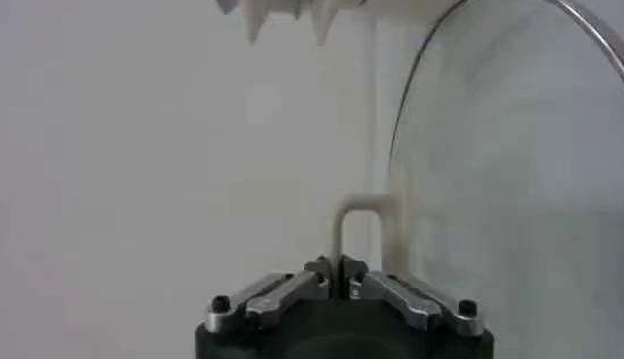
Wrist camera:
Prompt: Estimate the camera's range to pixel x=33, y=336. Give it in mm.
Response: 547 mm

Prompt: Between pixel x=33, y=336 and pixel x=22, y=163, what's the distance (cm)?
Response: 25.1 cm

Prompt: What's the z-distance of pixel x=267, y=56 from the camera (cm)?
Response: 60.3 cm

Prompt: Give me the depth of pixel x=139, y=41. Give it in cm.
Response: 57.8 cm

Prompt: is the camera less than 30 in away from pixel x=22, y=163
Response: yes

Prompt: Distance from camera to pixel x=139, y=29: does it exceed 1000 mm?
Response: no

